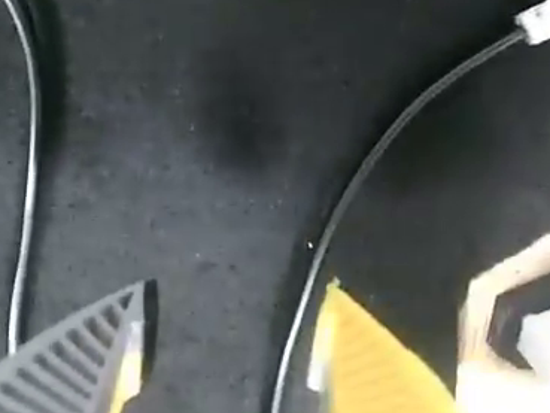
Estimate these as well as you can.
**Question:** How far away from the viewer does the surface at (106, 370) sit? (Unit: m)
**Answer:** 0.094 m

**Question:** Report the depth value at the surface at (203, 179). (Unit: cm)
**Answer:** 15.0 cm

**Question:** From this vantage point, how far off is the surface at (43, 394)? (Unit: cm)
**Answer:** 8.8 cm

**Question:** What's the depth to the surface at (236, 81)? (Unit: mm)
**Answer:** 139 mm

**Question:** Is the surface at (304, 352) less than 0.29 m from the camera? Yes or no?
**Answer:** Yes

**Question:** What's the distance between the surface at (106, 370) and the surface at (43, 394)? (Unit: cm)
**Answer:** 0.9 cm

